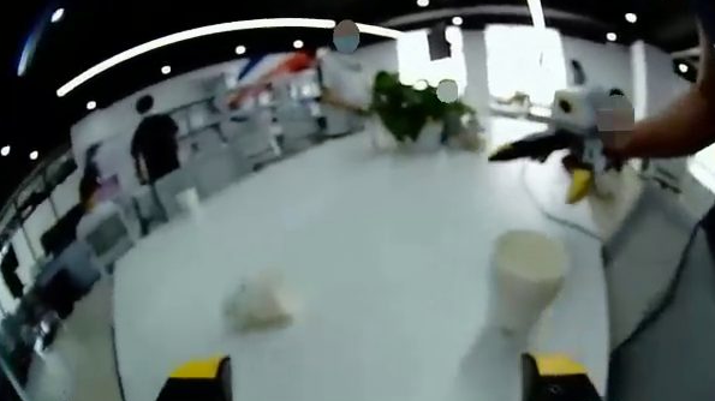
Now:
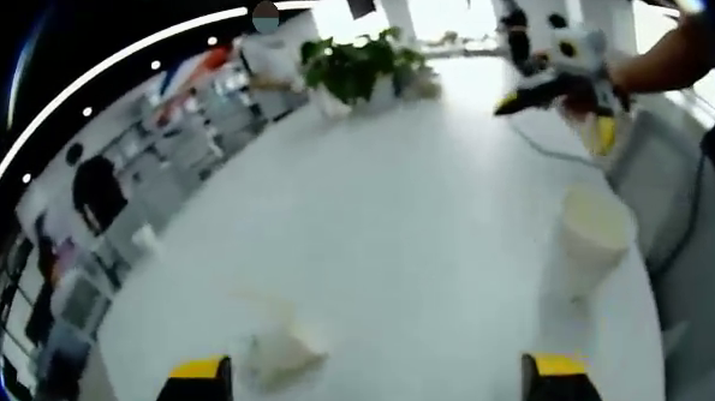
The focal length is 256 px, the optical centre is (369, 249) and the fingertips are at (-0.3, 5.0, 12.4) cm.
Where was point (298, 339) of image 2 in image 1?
[277, 298]
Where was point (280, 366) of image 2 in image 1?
[254, 313]
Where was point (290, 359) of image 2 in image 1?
[266, 310]
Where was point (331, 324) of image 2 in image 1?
[307, 296]
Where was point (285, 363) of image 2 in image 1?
[260, 312]
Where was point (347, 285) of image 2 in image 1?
[333, 276]
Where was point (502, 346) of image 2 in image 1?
[440, 357]
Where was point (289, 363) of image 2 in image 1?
[263, 313]
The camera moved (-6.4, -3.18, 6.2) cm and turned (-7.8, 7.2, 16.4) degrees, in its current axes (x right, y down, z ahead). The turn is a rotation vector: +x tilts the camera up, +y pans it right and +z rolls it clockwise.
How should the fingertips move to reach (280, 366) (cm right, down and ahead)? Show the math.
Match in image 1: (254, 313)
Lens distortion: too large to triangulate
Depth ~ 21.0 cm
Right of the camera ~ -8.2 cm
Down from the camera ~ 10.9 cm
From the fingertips = (right, down, depth) - fingertips = (-8.2, 10.9, 21.0) - (-0.3, 5.0, 12.4) = (-7.9, 5.9, 8.6) cm
Would the fingertips close on that exact spot? no
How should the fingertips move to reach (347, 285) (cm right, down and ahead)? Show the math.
Match in image 1: (333, 276)
Lens distortion: small
With the camera's turn undone = (333, 276) rotated by (7.8, -7.2, -16.4) degrees = (305, 256)
Disparity in x = 305 - 347 = -42 px
Pixels from centre = 305 - 369 = -64 px
Depth = (focal length * move right - pixels from centre * move ahead) / disparity = (256 * (-6.4) - (-64) * 6.2) / (-42) = (-1638.4 - (-396.8)) / (-42) = -1241.6 / (-42) = 29.6 cm
Right of the camera = (x - centre x) * depth / focal length = (347 - 369) * 29.6 / 256 = -2.5 cm
Down from the camera = (y - centre y) * depth / focal length = (285 - 249) * 29.6 / 256 = 4.2 cm
From the fingertips = (right, down, depth) - fingertips = (-2.5, 4.2, 29.6) - (-0.3, 5.0, 12.4) = (-2.2, -0.8, 17.2) cm
Would the fingertips close on that exact spot? no
